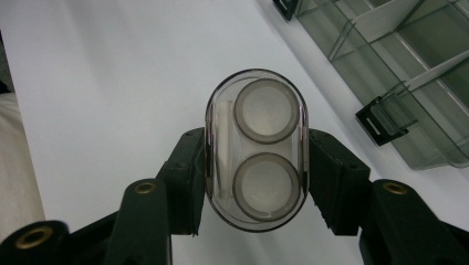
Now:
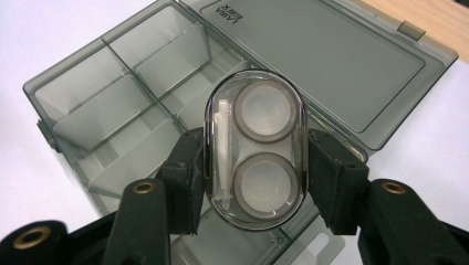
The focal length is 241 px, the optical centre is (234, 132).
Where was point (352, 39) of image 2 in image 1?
out of view
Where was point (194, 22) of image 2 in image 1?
out of view
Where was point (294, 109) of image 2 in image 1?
moved
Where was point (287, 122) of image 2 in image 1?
moved
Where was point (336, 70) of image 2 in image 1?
out of view
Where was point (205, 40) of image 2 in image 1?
out of view
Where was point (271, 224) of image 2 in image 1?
on the gripper
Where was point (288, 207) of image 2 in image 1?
moved
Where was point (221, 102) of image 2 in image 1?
moved
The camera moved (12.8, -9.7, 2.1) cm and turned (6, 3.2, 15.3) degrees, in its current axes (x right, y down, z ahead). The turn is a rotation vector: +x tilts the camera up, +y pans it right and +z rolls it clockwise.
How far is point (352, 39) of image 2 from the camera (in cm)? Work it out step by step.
Same point in image 1: out of view, so can't triangulate
Estimated depth ≈ 20.9 cm
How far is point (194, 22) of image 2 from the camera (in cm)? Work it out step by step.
Same point in image 1: out of view, so can't triangulate
Estimated depth ≈ 20.0 cm
